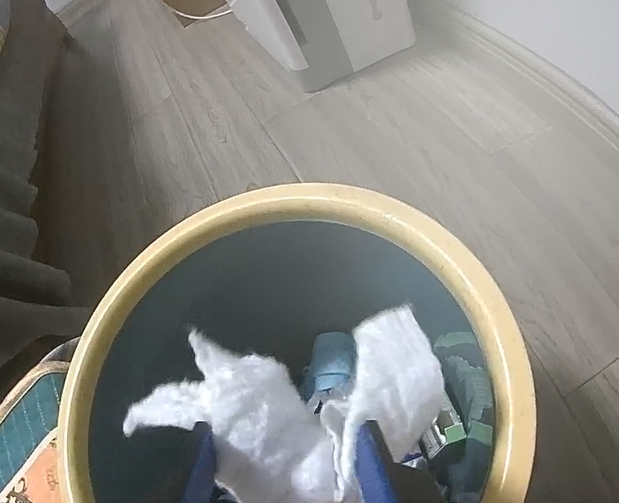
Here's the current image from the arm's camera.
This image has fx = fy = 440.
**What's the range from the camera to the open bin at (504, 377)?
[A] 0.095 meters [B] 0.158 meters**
[B] 0.158 meters

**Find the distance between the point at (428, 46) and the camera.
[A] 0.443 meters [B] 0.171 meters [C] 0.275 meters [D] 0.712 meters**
[D] 0.712 meters

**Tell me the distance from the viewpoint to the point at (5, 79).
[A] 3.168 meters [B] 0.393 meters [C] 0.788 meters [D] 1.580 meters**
[C] 0.788 meters

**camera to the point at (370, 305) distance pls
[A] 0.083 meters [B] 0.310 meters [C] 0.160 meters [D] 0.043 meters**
[B] 0.310 meters

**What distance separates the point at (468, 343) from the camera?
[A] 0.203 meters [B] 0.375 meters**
[A] 0.203 meters

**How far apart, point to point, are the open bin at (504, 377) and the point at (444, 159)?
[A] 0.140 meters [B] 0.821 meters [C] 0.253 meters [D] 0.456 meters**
[D] 0.456 meters

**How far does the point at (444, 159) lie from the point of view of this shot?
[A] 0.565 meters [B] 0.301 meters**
[A] 0.565 meters

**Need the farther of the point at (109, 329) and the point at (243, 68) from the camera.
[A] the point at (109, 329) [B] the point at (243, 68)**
[B] the point at (243, 68)

